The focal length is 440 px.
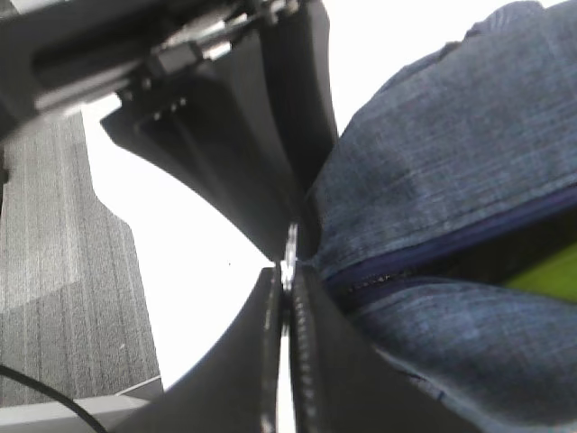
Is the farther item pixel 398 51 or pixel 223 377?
pixel 398 51

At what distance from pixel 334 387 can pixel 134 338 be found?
3.637 ft

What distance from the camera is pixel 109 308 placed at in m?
1.12

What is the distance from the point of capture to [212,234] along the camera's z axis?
342mm

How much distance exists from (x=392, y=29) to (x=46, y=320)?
1.11 m

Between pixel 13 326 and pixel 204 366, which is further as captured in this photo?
pixel 13 326

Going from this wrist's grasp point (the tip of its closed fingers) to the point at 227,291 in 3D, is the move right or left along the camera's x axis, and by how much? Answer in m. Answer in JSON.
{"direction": "left", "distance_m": 0.043}

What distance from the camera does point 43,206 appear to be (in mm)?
1348

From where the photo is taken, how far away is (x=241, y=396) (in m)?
0.06

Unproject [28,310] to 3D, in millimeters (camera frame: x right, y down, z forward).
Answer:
(-684, 289, 1165)

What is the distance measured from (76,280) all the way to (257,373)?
1.26 meters

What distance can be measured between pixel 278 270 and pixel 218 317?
20.8 cm

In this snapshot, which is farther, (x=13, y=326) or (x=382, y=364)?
(x=13, y=326)

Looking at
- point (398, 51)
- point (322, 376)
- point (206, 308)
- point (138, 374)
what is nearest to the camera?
point (322, 376)

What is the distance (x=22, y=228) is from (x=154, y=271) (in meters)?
1.20

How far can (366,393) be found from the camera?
0.211 feet

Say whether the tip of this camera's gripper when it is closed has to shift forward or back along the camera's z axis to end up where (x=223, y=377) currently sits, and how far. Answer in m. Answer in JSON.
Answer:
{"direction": "back", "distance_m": 0.052}

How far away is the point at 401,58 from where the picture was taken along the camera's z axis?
41.3 cm

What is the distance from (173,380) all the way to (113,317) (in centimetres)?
91.0

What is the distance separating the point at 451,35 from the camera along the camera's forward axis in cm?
41.8

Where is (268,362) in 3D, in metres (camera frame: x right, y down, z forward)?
(-0.004, 0.027, 0.074)

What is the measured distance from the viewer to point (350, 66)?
41.9 centimetres

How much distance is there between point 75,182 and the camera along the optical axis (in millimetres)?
1373

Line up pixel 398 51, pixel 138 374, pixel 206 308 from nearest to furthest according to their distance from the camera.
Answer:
pixel 206 308, pixel 398 51, pixel 138 374

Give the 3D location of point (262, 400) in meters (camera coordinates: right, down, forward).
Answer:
(-0.004, 0.028, 0.062)

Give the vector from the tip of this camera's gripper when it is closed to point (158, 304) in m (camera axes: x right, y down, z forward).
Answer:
(-0.094, 0.049, 0.197)

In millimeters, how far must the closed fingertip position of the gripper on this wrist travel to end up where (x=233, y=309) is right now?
195
